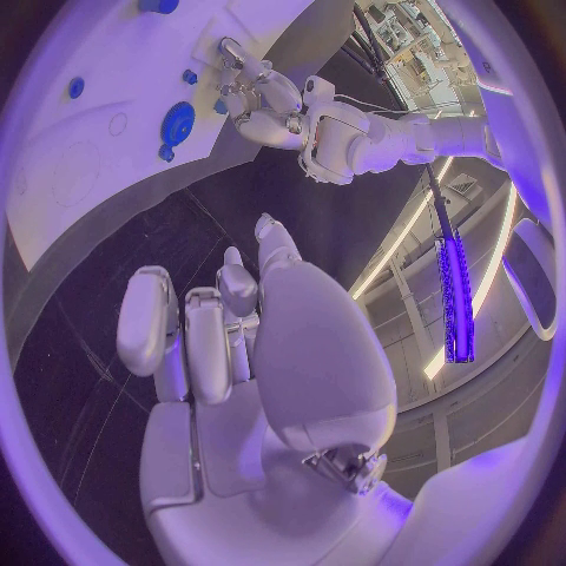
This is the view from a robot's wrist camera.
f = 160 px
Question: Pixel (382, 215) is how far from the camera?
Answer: About 1134 mm.

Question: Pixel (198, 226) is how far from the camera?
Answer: About 721 mm.

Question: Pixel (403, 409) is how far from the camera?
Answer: About 1149 mm.

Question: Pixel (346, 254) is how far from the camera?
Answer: About 1249 mm.

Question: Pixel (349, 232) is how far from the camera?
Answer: About 1172 mm.

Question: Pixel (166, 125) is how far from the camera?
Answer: About 149 mm.

